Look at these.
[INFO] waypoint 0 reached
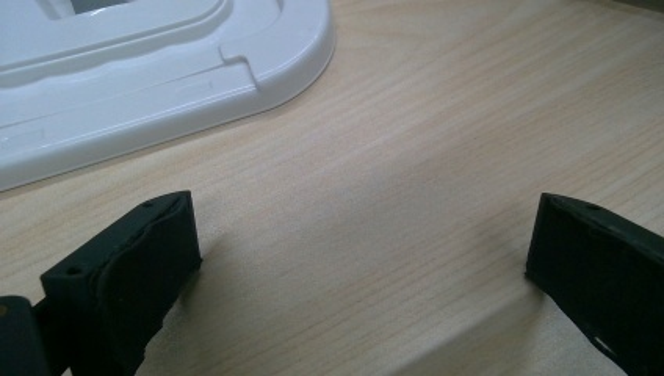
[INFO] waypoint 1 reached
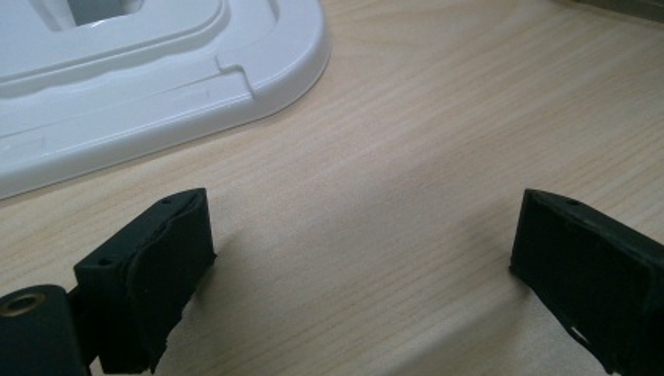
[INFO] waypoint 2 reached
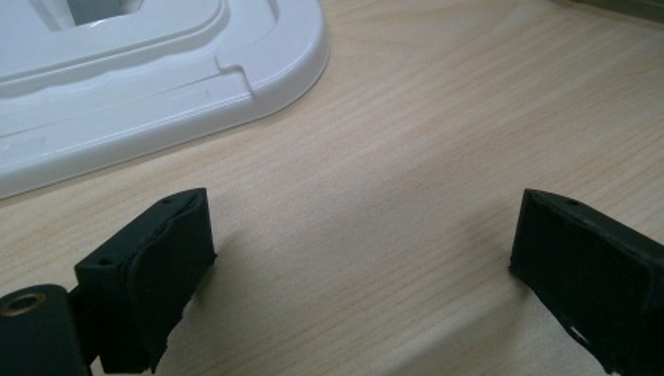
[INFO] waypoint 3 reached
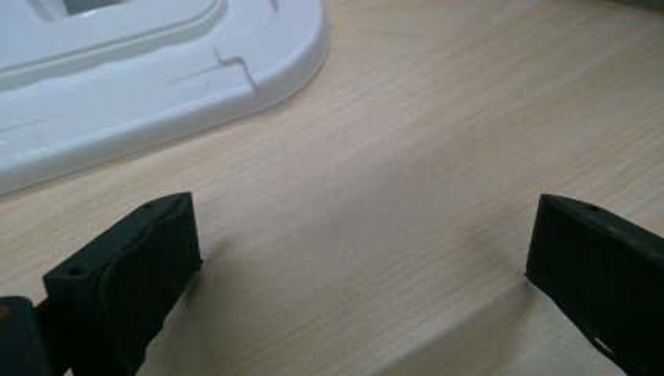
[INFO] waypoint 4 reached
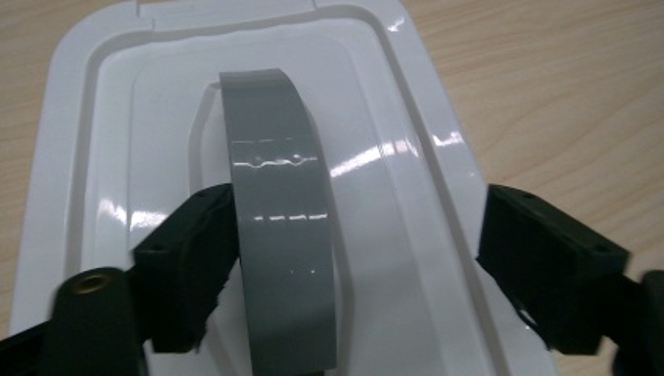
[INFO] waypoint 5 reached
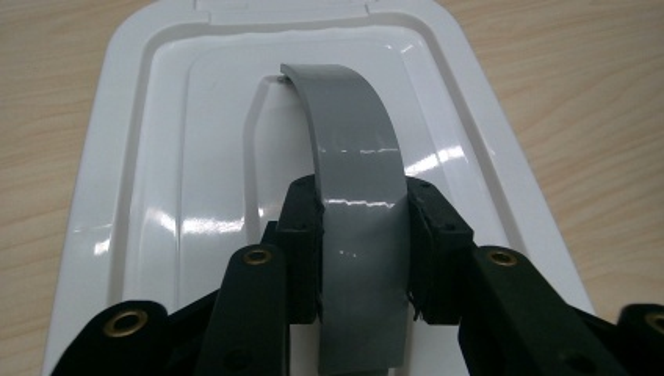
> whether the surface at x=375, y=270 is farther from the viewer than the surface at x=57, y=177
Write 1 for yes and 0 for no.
0
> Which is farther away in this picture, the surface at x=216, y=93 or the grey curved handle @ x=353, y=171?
The surface at x=216, y=93
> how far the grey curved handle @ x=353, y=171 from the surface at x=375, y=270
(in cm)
2.7 centimetres
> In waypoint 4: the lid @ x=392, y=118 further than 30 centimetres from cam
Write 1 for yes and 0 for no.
0
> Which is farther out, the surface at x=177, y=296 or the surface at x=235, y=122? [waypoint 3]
The surface at x=235, y=122
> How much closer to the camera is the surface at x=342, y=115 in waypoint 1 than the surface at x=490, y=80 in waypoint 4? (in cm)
3.8 centimetres
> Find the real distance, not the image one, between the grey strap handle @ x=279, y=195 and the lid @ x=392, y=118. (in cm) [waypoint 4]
7.3 centimetres
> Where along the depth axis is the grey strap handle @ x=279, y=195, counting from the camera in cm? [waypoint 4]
9.3 centimetres
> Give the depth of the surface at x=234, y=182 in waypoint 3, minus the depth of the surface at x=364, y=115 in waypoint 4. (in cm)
-3.5 centimetres
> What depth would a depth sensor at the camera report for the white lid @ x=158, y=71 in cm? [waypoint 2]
12.5 centimetres
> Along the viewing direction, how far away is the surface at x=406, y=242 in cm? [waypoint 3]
10.2 centimetres
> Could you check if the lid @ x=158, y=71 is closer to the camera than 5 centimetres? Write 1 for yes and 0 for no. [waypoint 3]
0
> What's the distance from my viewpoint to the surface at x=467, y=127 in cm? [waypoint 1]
12.1 centimetres
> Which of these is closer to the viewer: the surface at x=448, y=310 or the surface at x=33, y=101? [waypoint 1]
The surface at x=448, y=310
